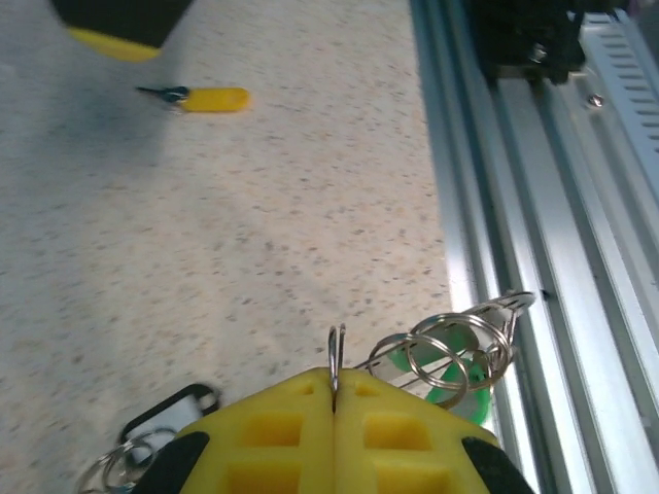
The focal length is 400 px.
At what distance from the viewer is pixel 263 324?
0.668 feet

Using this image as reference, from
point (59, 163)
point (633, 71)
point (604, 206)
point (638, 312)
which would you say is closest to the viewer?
point (638, 312)

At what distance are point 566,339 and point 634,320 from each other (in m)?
0.037

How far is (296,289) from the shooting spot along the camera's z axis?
0.695 feet

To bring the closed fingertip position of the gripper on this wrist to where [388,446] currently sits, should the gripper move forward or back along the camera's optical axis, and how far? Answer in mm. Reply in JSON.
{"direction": "back", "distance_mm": 20}

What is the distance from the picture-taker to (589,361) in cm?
19.2

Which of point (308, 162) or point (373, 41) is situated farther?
point (373, 41)

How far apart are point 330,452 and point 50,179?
26.9cm

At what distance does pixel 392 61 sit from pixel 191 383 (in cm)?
25.2

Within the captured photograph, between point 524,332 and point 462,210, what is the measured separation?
0.249ft

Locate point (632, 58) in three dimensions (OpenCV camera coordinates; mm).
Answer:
(219, -136, 286)

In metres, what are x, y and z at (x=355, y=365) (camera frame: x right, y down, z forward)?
(0.013, 0.057, 0.193)

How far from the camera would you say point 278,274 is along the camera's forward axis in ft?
0.709

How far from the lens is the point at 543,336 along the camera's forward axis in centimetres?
19.9

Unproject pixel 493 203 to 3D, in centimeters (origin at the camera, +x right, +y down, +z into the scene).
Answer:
(9.8, -2.6, 23.9)

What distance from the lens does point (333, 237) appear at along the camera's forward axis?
0.226m

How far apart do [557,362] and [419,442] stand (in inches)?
6.18

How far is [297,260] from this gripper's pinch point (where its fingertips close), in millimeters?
131

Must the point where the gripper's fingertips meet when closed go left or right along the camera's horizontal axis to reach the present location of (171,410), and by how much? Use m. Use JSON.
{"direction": "left", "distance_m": 0.075}

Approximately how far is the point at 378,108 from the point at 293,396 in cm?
23.3

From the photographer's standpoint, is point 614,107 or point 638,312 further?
point 614,107

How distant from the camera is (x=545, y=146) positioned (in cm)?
25.3

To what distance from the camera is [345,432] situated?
6.5 centimetres

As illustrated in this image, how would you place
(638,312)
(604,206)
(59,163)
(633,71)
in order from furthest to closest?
(633,71), (59,163), (604,206), (638,312)

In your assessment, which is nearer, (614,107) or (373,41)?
(614,107)

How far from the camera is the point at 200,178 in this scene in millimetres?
248

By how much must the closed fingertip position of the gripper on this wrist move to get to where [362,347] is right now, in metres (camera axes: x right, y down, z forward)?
(0.015, 0.015, 0.104)
